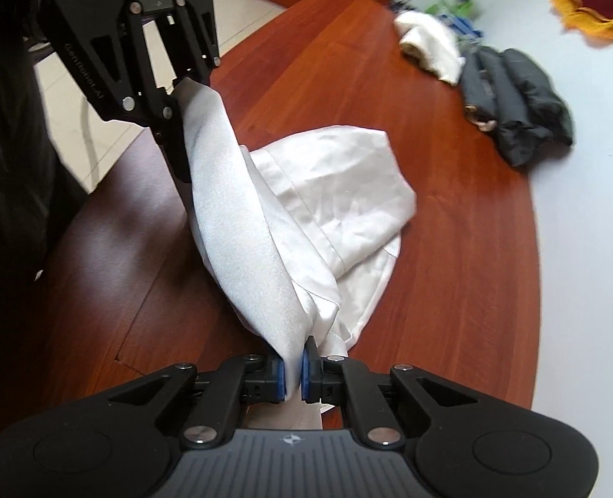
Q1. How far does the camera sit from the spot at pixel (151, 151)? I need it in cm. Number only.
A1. 26.7

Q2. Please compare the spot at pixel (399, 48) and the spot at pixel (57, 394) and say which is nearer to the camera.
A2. spot at pixel (57, 394)

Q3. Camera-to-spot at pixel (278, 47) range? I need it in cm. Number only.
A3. 39.8

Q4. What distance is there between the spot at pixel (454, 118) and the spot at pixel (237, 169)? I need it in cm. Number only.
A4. 60.3

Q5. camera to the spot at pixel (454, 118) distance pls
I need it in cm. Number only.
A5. 55.0

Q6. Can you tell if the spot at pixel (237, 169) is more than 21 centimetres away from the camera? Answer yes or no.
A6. No

